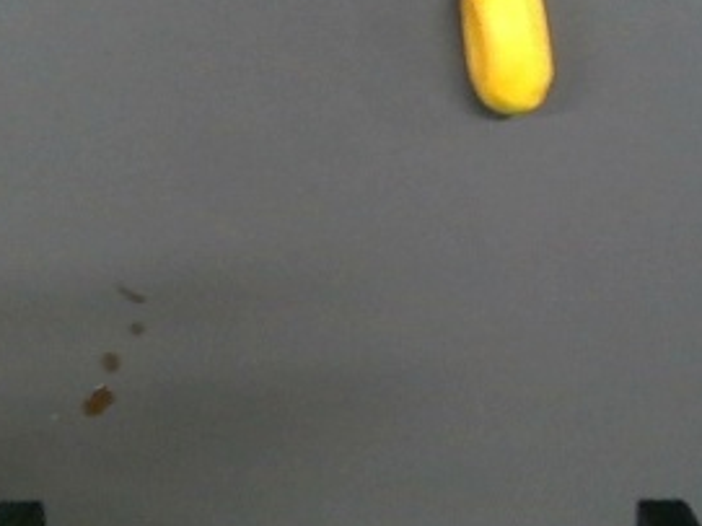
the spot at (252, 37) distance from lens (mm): 565
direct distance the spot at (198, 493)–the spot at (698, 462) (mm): 317
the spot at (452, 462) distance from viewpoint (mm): 638
